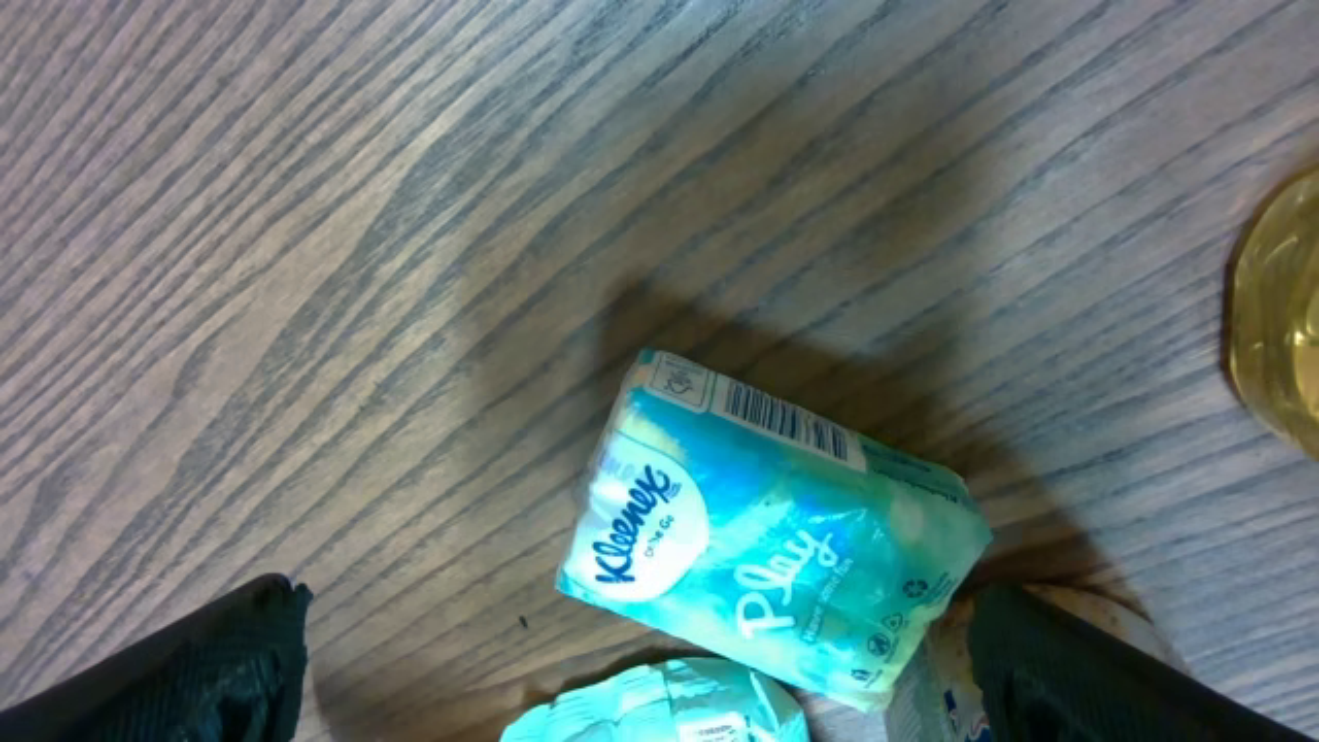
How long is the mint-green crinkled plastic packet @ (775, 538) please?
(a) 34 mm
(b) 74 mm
b

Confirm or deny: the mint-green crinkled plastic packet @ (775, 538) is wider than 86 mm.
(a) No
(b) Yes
a

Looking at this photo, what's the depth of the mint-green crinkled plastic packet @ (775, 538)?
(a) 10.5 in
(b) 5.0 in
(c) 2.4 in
b

